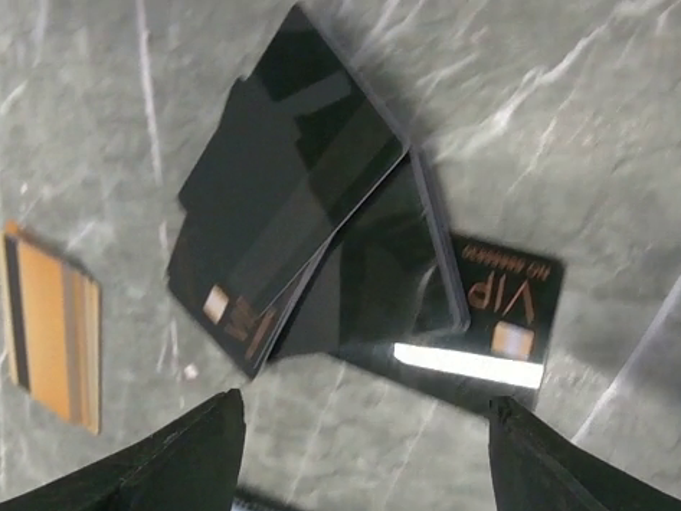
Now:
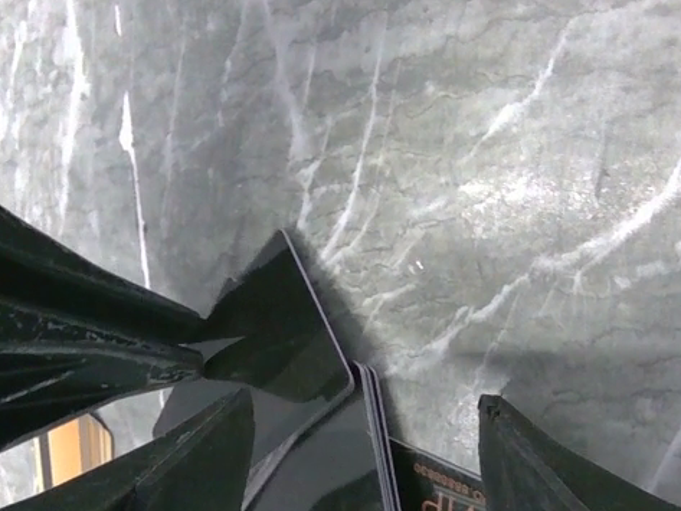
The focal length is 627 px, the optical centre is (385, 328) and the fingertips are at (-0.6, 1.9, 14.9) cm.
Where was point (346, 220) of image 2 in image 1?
out of view
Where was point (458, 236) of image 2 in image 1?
out of view
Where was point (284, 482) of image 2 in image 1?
[322, 292]
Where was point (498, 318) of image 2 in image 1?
[570, 77]
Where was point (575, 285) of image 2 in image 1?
[658, 28]
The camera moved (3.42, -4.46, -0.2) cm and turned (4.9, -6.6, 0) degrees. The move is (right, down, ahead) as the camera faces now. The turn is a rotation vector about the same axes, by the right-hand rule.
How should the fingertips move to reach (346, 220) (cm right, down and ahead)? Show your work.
In image 1: out of view, so can't triangulate
Depth by eye ≈ 17.3 cm
Right of the camera = (x - centre x) * depth / focal length = (346 - 385) * 17.3 / 627 = -1.1 cm
Down from the camera = (y - centre y) * depth / focal length = (220 - 328) * 17.3 / 627 = -3.0 cm
From the fingertips = (right, down, depth) - fingertips = (-1.1, -3.0, 17.3) - (-0.6, 1.9, 14.9) = (-0.5, -4.9, 2.4) cm
Between the fingers? no
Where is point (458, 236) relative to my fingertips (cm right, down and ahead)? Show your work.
In image 1: out of view, so can't triangulate
Depth by eye ≈ 15.0 cm
Right of the camera = (x - centre x) * depth / focal length = (458 - 385) * 15.0 / 627 = 1.7 cm
Down from the camera = (y - centre y) * depth / focal length = (236 - 328) * 15.0 / 627 = -2.2 cm
From the fingertips = (right, down, depth) - fingertips = (1.7, -2.2, 15.0) - (-0.6, 1.9, 14.9) = (2.3, -4.1, 0.1) cm
Between the fingers? no
